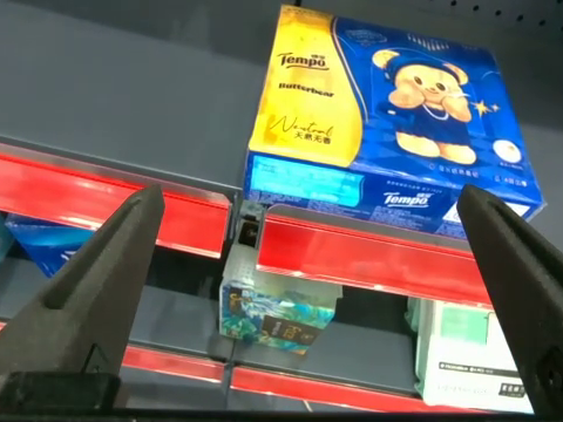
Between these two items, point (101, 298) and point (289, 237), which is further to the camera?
point (289, 237)

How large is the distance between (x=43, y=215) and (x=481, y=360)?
60.3 cm

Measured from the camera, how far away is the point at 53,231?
1.614 ft

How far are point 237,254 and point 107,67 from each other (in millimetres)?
233

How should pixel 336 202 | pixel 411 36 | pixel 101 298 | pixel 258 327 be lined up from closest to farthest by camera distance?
pixel 101 298 < pixel 336 202 < pixel 411 36 < pixel 258 327

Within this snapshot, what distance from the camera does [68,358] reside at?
0.069m

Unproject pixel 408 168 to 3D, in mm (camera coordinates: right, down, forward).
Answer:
(66, -22, 200)

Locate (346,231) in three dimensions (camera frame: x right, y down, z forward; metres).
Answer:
(0.039, 0.012, 0.230)

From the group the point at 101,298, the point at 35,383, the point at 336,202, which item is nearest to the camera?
the point at 35,383

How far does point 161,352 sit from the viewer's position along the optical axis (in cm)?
56.7

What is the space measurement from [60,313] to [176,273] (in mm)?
578

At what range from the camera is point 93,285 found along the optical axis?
8.2cm

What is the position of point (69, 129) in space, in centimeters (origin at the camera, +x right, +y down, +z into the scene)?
(-13.1, -5.0, 23.9)

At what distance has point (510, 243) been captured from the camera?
9.7 cm

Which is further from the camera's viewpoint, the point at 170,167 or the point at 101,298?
the point at 170,167

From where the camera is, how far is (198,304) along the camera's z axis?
61.2cm

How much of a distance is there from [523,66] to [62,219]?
1.383 ft

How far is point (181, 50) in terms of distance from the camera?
0.301 m

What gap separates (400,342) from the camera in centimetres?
62.8

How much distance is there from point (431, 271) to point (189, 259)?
47.7cm

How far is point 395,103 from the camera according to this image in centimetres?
22.4

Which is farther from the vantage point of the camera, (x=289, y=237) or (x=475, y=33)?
(x=475, y=33)

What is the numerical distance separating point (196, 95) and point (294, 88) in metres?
0.092
